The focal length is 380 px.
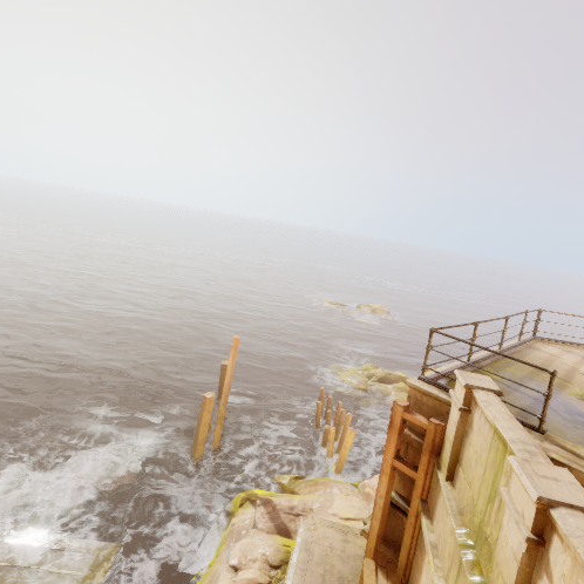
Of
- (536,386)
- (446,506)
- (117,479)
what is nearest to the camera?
(446,506)

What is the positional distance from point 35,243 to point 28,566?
7023 cm

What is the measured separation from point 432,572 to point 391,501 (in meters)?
2.03

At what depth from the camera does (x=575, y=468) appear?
192 inches

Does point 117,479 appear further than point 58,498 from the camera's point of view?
Yes

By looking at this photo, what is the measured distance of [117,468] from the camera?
52.3 feet

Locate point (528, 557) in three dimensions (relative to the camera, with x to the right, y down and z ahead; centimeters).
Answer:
(202, 225, 329)

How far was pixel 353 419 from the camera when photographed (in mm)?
23798

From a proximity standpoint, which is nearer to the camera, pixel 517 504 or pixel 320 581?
pixel 517 504

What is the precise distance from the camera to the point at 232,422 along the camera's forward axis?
21.4 meters

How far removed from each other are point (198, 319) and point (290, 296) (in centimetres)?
2146

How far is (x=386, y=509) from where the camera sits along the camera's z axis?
23.7ft

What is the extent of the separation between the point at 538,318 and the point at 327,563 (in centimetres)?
963

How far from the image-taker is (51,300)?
37.4m

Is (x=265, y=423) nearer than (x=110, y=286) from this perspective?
Yes

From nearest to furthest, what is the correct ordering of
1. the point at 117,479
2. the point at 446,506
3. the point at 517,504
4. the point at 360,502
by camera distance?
1. the point at 517,504
2. the point at 446,506
3. the point at 360,502
4. the point at 117,479

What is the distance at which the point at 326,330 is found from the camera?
42642mm

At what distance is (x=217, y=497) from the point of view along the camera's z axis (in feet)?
52.2

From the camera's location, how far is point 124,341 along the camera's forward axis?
99.3 feet

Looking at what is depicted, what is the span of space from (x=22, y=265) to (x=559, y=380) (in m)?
58.4

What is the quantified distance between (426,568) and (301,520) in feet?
24.9

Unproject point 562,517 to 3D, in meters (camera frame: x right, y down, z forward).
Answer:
(2.13, 1.77, 3.00)

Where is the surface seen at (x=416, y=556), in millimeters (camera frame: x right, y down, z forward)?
(2135, 4461, 6619)
